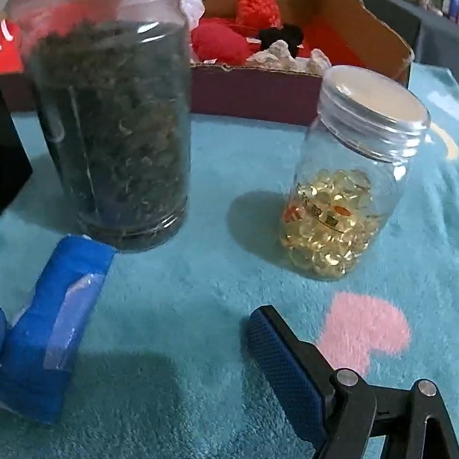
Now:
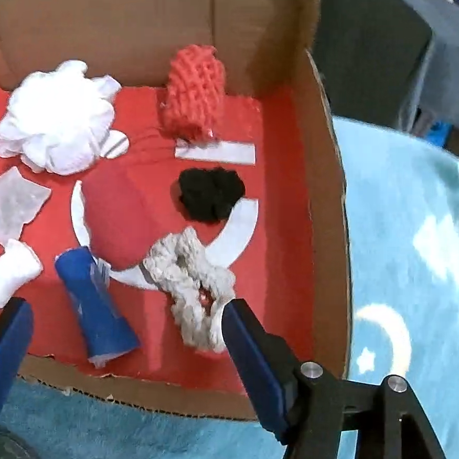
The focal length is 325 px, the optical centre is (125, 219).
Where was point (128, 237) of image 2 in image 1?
[237, 42]
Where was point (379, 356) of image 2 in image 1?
[436, 140]
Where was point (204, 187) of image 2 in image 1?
[279, 33]
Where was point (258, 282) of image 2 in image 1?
hidden
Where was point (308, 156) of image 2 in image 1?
[340, 28]
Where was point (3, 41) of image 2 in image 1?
out of view
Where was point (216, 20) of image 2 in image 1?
out of view
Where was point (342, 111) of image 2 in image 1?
hidden
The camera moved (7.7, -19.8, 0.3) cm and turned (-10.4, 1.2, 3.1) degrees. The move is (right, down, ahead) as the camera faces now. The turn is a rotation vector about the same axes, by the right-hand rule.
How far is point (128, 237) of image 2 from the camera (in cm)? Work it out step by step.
Same point in image 1: (237, 42)
Lens distortion: too large to triangulate
Depth by eye ≈ 19.3 cm
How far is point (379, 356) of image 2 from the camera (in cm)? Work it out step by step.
Same point in image 1: (436, 140)
Lens distortion: too large to triangulate
Depth by eye ≈ 15.1 cm
